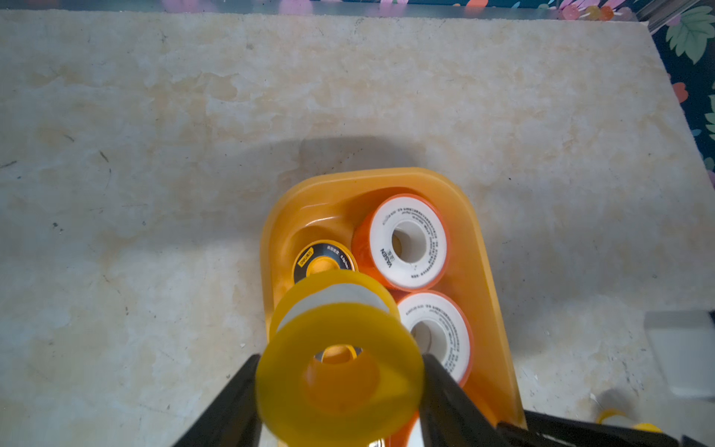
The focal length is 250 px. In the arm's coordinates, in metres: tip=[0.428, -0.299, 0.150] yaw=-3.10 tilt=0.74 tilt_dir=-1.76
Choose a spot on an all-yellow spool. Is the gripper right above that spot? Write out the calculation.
All-yellow spool: at (286, 371)
Where the gripper would land: (346, 365)
Offset right in the image ~ -0.022 m
Offset up in the image ~ 0.004 m
Image right, in the arm's axes = (cos(yaw), sin(yaw)) = (cos(-3.10), sin(-3.10)) = (-0.999, -0.042)
Image up, in the arm's axes = (-sin(yaw), cos(yaw)) = (0.042, -0.999)
Move = offset right * image right + offset up * image up = -0.022 * (-0.999, -0.042) + 0.004 * (0.042, -0.999) = (0.022, -0.003) m
Target = tip + move = (0.428, -0.299) + (0.022, -0.003) = (0.450, -0.302) m
Distance to move = sqrt(0.022**2 + (-0.003)**2) = 0.022 m
Lined up (within 0.02 m)? 0.022 >= 0.02, so no
